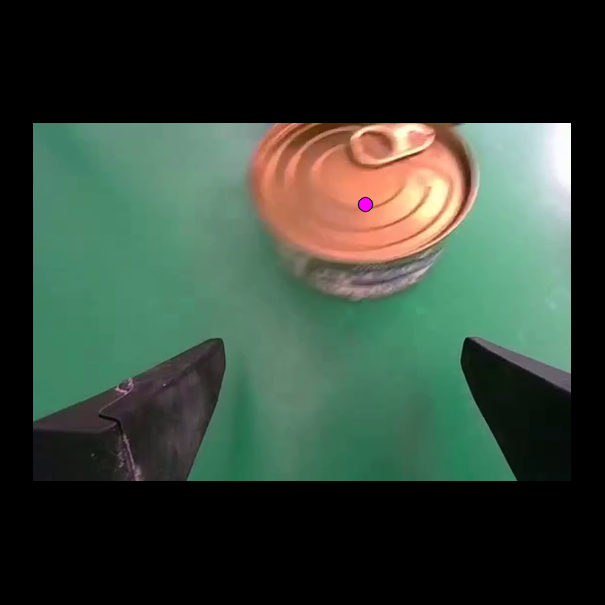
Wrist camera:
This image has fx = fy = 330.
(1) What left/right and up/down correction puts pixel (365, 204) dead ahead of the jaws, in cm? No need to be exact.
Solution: right: 1, up: 5
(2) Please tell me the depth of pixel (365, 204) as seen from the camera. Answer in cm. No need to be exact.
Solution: 12
